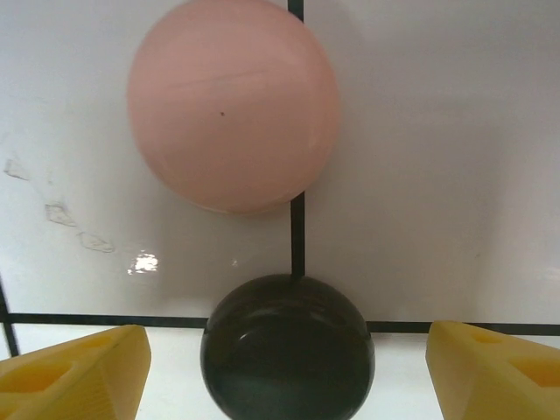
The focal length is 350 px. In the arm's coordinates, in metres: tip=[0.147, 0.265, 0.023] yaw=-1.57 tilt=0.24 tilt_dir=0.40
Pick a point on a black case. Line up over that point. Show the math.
Black case: at (287, 347)
Where the gripper would land: (287, 341)
Gap right in the picture ≈ 0.000 m
Gap up in the picture ≈ 0.000 m
Picture right, in the arm's axes = (cos(yaw), sin(yaw)) = (cos(-1.57), sin(-1.57)) = (0.001, -1.000)
Picture up, in the arm's axes = (-sin(yaw), cos(yaw)) = (1.000, 0.001)
Move = gap right · picture right + gap up · picture up = 0.000 · (0.001, -1.000) + 0.000 · (1.000, 0.001) = (0.000, 0.000) m
Target = tip + move = (0.147, 0.265) + (0.000, 0.000) = (0.147, 0.265) m
Length of the move = √(0.000² + 0.000²) = 0.000 m
Lined up to begin with (within 0.02 m)? 0.000 < 0.02, so yes
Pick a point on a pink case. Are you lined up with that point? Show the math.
Pink case: at (232, 106)
Where the gripper would land: (287, 341)
Gap right in the picture ≈ -0.011 m
Gap up in the picture ≈ 0.061 m
Picture right, in the arm's axes = (cos(yaw), sin(yaw)) = (cos(-1.57), sin(-1.57)) = (0.001, -1.000)
Picture up, in the arm's axes = (-sin(yaw), cos(yaw)) = (1.000, 0.001)
Move = gap right · picture right + gap up · picture up = -0.011 · (0.001, -1.000) + 0.061 · (1.000, 0.001) = (0.061, 0.011) m
Target = tip + move = (0.147, 0.265) + (0.061, 0.011) = (0.208, 0.276) m
Length of the move = √(0.061² + 0.011²) = 0.062 m
Lined up (within 0.02 m)? 0.062 ≥ 0.02, so no
